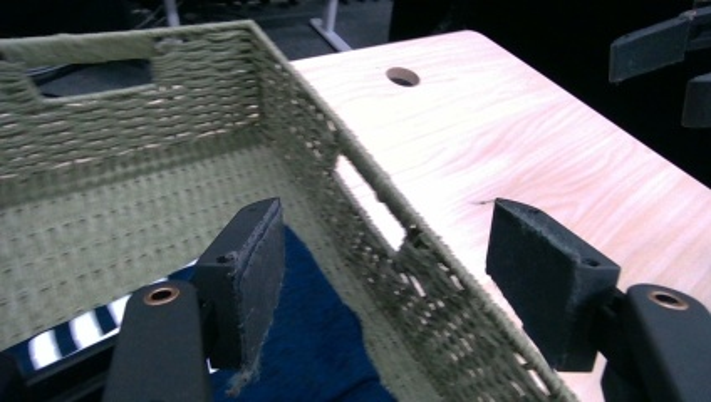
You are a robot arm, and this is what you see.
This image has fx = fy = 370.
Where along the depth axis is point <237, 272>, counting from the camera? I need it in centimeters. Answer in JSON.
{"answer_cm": 7.1}
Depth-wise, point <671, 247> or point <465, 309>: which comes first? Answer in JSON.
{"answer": "point <465, 309>"}
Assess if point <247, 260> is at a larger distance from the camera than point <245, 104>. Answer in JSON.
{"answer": false}
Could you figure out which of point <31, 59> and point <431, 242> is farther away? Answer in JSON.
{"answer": "point <31, 59>"}
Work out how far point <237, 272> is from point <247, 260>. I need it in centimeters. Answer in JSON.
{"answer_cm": 0.5}
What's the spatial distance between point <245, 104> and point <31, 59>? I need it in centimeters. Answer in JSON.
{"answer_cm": 16.2}
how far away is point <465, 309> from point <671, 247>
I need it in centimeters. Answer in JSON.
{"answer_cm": 35.6}
